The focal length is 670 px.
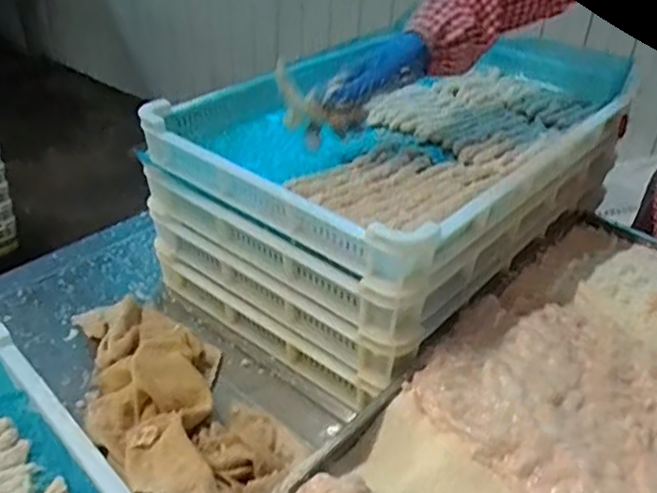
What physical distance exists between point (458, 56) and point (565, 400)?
38.6 cm

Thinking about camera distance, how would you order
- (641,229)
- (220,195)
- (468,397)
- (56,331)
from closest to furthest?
(468,397) → (220,195) → (56,331) → (641,229)

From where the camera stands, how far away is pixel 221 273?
0.800 m

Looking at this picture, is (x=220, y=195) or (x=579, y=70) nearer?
(x=220, y=195)

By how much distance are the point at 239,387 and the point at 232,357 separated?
5.7 cm

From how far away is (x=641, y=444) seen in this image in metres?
0.580

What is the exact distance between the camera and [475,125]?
2.855 ft

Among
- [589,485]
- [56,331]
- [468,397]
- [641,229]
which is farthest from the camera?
[641,229]

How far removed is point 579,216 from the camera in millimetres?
930

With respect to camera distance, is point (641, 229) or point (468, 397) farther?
point (641, 229)

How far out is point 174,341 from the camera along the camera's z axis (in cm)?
72.0

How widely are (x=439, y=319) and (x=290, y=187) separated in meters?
0.208

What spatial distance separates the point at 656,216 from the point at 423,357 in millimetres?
503

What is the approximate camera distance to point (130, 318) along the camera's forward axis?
0.797m

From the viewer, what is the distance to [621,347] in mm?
694

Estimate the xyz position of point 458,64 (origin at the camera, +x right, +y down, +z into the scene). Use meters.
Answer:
(0.148, -0.206, 0.756)

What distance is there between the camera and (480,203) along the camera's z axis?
2.128 feet

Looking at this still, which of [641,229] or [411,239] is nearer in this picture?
[411,239]

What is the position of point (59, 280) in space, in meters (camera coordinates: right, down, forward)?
(-0.365, 0.046, 0.901)

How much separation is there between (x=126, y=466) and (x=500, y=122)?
0.618 m

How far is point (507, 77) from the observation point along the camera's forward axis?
1017 millimetres

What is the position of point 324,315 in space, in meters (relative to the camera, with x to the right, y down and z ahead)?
(-0.004, 0.071, 0.694)

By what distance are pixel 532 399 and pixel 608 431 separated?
69 mm
